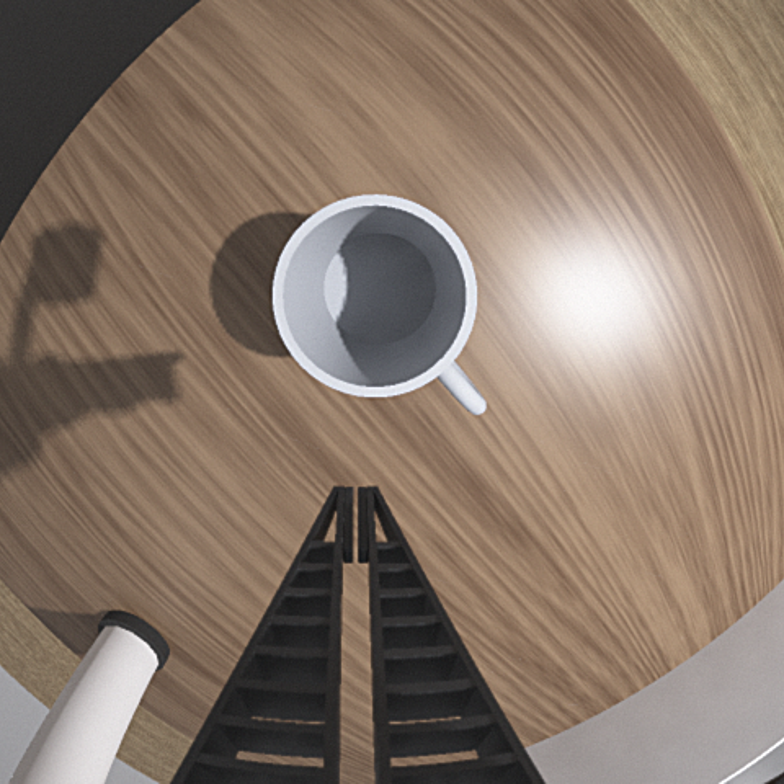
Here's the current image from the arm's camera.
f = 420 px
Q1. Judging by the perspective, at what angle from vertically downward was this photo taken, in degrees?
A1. 16 degrees.

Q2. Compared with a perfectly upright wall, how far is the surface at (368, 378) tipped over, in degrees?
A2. 1 degree.

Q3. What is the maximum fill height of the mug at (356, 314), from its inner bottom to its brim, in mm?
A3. 88 millimeters.

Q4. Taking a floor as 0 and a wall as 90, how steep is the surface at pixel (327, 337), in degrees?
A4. 87 degrees.

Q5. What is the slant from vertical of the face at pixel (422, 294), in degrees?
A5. 90 degrees.

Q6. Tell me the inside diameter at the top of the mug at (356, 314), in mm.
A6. 79 millimeters.

